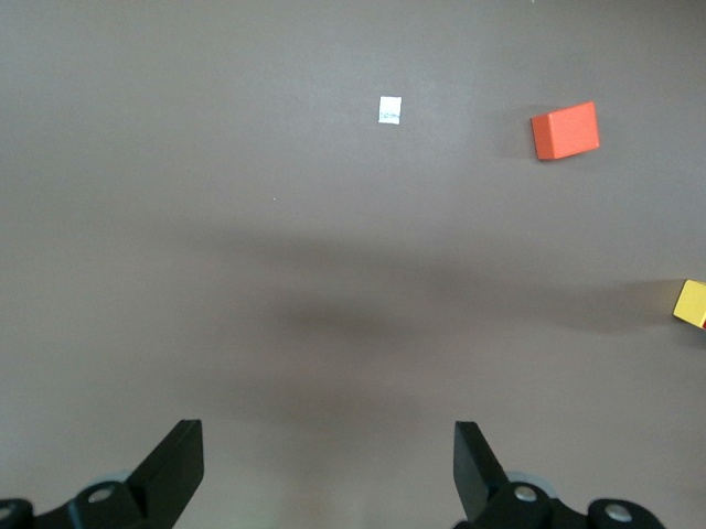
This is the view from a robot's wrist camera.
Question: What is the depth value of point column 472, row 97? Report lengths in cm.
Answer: 48.9 centimetres

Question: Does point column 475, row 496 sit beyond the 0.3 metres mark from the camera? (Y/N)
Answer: N

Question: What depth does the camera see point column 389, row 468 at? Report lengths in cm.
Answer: 61.2 centimetres

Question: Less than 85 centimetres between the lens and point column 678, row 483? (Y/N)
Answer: Y

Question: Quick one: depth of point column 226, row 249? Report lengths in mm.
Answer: 535 millimetres

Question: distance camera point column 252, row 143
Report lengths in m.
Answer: 0.504 metres

